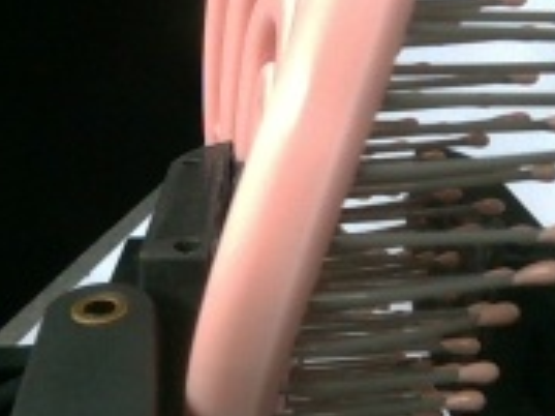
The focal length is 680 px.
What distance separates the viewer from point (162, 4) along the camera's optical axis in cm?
122.5

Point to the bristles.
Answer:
(466, 169)

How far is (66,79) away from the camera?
1.154 metres

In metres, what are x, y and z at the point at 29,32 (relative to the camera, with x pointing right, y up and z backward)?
(-0.408, 0.288, -1.077)

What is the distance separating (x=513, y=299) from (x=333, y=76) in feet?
0.128

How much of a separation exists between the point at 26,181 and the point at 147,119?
0.261 meters

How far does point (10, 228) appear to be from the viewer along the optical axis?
3.928ft

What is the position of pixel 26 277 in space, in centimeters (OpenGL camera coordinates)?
(-47.4, -13.1, -126.6)

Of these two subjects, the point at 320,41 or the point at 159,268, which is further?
the point at 159,268

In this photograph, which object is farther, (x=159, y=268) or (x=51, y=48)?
(x=51, y=48)

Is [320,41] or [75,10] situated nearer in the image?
[320,41]

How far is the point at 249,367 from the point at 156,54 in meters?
1.256

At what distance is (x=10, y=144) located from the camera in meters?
1.130

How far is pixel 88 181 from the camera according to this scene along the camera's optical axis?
127.2 cm

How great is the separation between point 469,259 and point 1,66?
1.118m

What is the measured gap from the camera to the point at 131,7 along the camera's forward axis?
118.6 centimetres

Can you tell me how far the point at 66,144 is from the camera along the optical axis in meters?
1.206

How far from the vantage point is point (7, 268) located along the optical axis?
122.8cm
